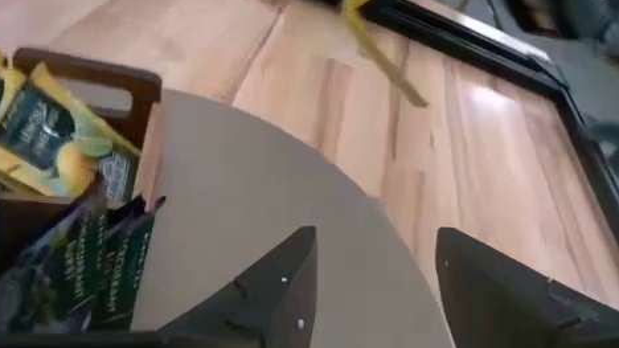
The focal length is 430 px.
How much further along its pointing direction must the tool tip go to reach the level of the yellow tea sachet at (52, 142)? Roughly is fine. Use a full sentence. Projected onto the approach axis, the distance from the fingertips to the yellow tea sachet at (52, 142) comes to 10 cm.
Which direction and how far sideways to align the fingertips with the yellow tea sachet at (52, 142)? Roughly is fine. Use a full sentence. The lateral move that lines the hand up with the yellow tea sachet at (52, 142) is 15 cm left.
